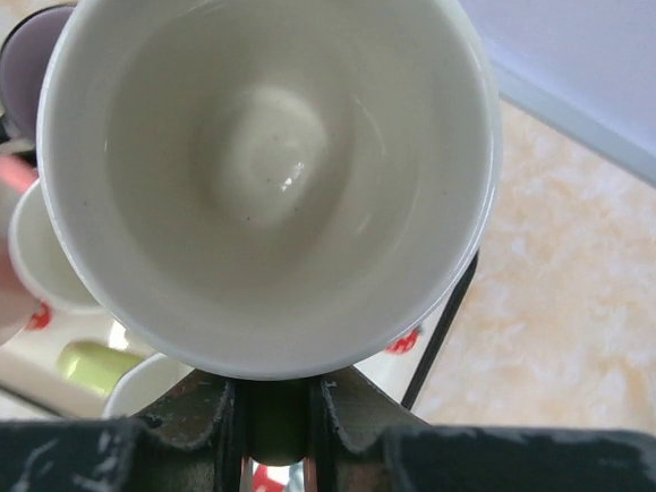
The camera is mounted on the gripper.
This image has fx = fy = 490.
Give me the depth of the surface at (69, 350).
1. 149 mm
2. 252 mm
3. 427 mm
2
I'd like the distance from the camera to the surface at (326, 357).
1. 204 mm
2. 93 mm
2
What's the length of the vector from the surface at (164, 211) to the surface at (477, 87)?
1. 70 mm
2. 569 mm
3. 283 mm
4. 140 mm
1
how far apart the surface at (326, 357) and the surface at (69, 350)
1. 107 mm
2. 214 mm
2
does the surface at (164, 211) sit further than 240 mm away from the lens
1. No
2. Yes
1
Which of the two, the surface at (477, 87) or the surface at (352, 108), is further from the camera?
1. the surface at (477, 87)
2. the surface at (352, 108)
2
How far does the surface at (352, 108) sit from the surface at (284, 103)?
19 mm
